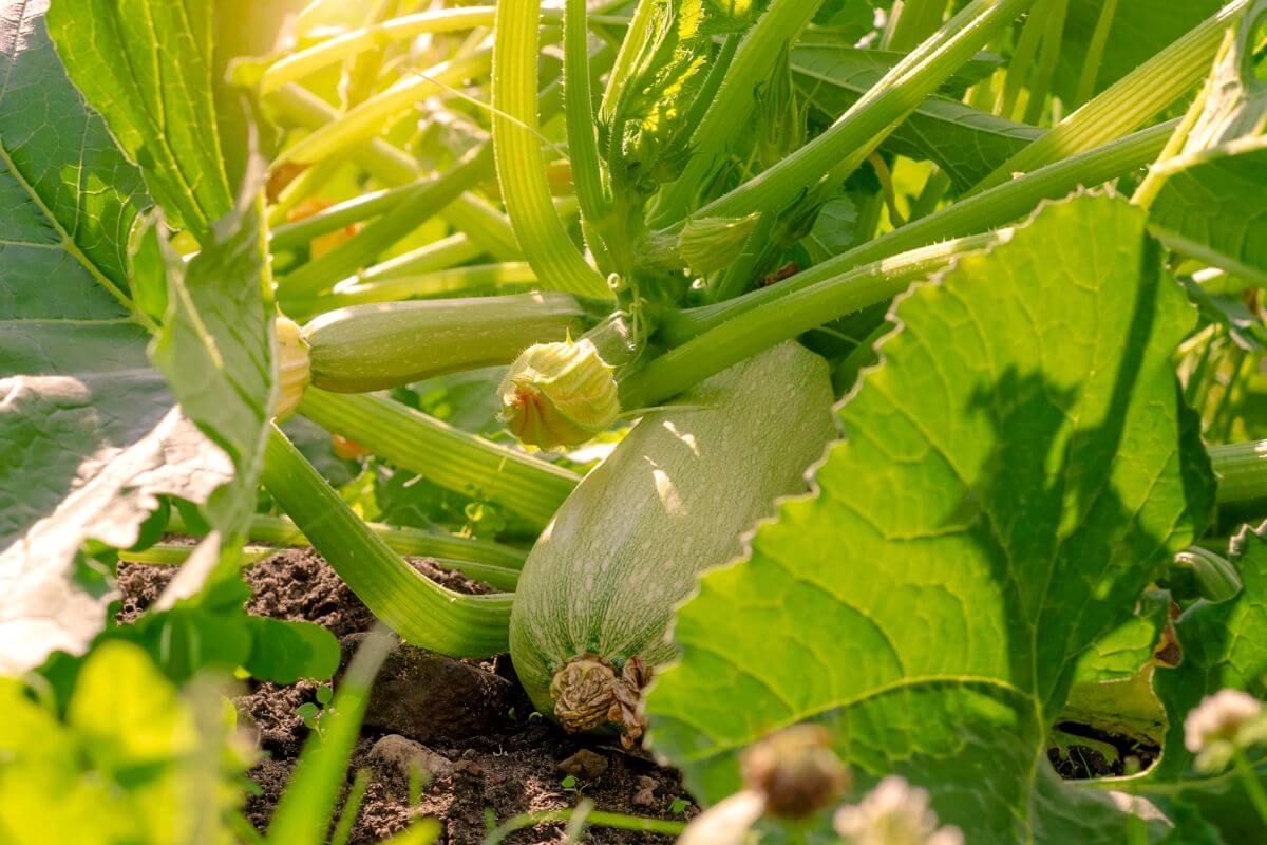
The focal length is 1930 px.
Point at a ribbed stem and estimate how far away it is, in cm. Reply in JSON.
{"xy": [949, 224], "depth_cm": 91.9}
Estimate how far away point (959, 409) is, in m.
0.700
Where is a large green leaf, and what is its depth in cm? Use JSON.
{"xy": [223, 365], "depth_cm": 68.0}
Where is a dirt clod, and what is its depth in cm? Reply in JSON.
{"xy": [432, 696], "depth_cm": 90.6}
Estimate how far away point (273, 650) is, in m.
0.756
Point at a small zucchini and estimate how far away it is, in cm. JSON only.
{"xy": [659, 532], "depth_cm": 90.1}
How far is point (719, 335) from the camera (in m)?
0.930
